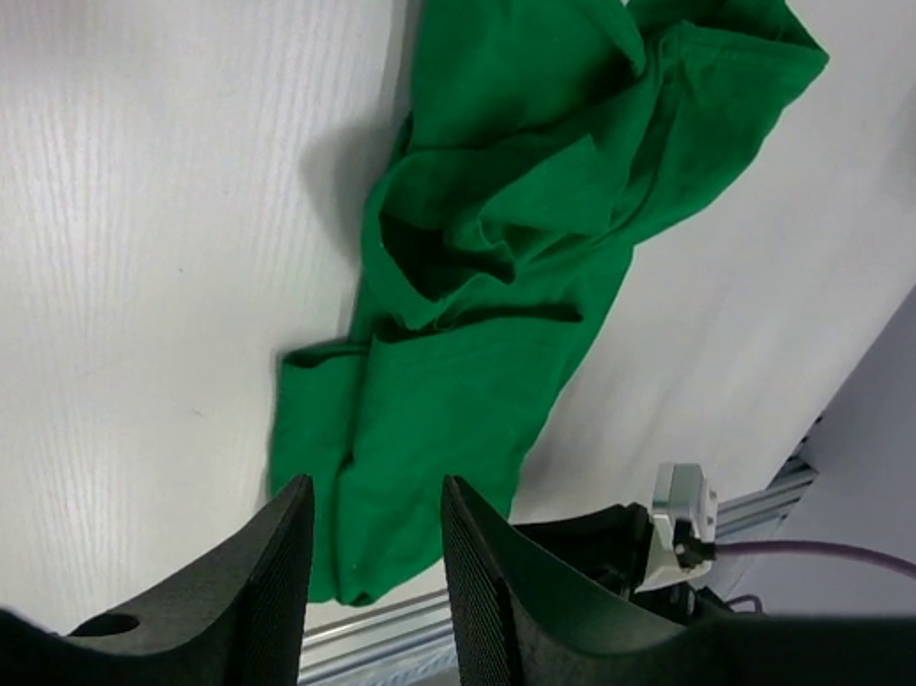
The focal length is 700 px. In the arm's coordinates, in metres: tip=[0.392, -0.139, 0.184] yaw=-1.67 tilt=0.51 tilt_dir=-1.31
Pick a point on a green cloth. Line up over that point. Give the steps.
Green cloth: pixel (579, 121)
Where the gripper would land: (169, 189)
Gap right in the picture ~ 0.170 m
Gap up in the picture ~ 0.011 m
Picture right, in the arm's axes = (cos(yaw), sin(yaw)) = (cos(-1.67), sin(-1.67)) = (-0.099, -0.995)
Picture up, in the arm's axes = (-sin(yaw), cos(yaw)) = (0.995, -0.099)
Move = gap right * picture right + gap up * picture up = 0.170 * (-0.099, -0.995) + 0.011 * (0.995, -0.099) = (-0.006, -0.170) m
Goal = tip + move = (0.392, -0.139) + (-0.006, -0.170) = (0.386, -0.309) m
Length of the move = sqrt((-0.006)**2 + (-0.170)**2) = 0.170 m
Lined up before the move (within 0.02 m)? 0.170 >= 0.02, so no
